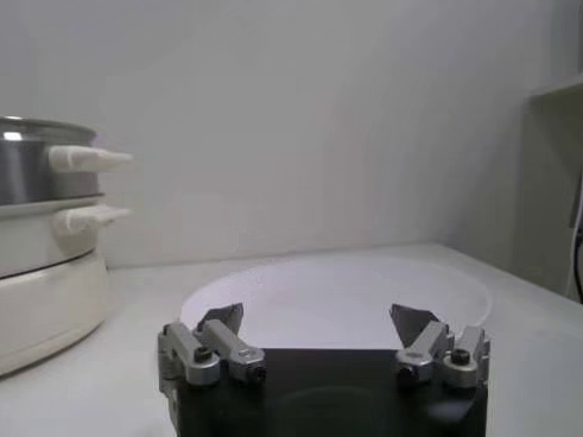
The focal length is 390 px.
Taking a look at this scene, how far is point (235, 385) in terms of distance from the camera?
0.14 metres

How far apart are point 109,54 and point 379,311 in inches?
24.73

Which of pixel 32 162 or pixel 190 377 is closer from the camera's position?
pixel 190 377

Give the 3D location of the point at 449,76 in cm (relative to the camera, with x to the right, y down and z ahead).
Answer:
(29.7, -26.6, 73.3)

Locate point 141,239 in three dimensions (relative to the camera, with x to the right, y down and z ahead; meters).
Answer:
(-0.276, 0.039, 0.732)

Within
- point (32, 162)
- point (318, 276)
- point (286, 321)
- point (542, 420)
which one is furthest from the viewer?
point (318, 276)

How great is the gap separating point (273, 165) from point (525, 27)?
54.1 cm

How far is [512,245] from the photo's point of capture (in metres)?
0.79

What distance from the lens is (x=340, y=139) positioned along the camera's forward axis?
0.73 metres

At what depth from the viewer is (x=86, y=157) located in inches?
14.59

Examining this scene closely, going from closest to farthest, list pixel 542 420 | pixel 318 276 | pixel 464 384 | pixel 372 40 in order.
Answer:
pixel 464 384 → pixel 542 420 → pixel 318 276 → pixel 372 40

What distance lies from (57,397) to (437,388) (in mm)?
299

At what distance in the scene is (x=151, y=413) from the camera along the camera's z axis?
0.28 metres

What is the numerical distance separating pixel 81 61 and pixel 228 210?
1.192 feet

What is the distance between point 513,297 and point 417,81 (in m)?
0.45

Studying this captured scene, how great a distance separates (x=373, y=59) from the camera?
2.360 feet

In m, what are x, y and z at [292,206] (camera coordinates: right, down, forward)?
(0.003, -0.023, 0.744)

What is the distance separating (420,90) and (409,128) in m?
0.07

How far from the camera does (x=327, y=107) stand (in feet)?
2.38

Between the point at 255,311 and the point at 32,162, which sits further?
the point at 255,311

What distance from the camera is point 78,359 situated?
369 mm

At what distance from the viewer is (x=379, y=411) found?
0.13m

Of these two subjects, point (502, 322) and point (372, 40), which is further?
point (372, 40)
